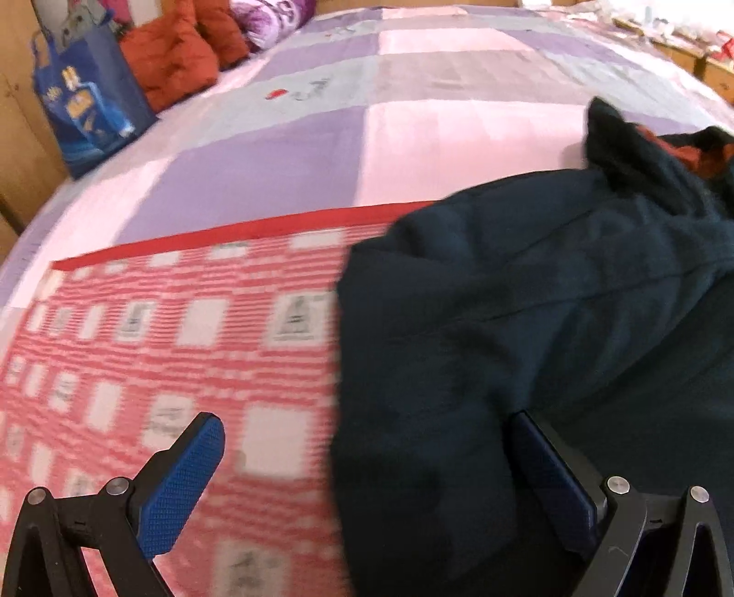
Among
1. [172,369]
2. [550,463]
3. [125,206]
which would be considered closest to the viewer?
[550,463]

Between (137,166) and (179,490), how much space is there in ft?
1.495

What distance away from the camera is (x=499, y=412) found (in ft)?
0.332

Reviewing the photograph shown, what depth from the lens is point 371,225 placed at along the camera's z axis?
0.170m

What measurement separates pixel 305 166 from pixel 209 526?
0.246m

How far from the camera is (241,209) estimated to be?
0.200 meters

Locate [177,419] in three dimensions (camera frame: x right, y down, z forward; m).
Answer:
(-0.105, 0.068, 0.134)

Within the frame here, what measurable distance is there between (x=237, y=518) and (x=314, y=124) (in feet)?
1.007

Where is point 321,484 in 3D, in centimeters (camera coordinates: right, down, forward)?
(-1.8, 8.3, 11.3)

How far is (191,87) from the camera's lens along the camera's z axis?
452 mm

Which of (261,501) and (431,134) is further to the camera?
(431,134)

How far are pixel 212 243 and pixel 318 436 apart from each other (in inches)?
5.88

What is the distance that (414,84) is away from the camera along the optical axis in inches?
10.20

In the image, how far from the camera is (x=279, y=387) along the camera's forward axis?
0.449 feet

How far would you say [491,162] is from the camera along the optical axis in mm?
177

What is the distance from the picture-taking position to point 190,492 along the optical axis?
0.068 m

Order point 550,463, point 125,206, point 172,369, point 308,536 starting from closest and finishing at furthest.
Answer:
point 550,463
point 308,536
point 172,369
point 125,206

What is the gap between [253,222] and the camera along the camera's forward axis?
7.43 inches

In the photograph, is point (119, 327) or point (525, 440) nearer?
point (525, 440)

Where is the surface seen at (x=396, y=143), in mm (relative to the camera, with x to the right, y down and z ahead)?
(26, -120, 205)

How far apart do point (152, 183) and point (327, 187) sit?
0.243 m

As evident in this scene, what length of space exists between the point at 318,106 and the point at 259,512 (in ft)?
1.135
